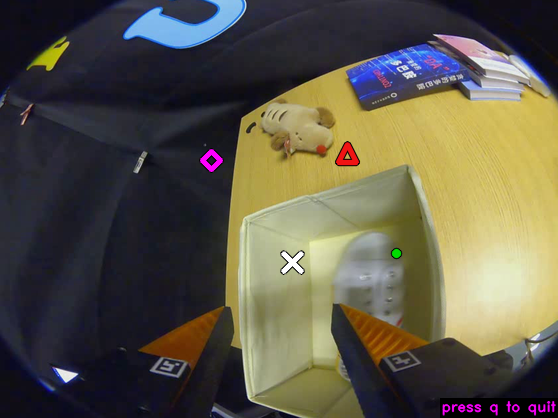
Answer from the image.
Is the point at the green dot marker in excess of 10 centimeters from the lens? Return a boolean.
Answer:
true
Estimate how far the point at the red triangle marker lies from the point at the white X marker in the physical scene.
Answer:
about 26.0 centimeters
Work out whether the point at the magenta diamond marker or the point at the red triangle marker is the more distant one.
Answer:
the point at the magenta diamond marker
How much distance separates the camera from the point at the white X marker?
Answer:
about 31.6 centimeters
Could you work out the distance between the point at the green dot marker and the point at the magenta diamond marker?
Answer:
about 92.0 centimeters
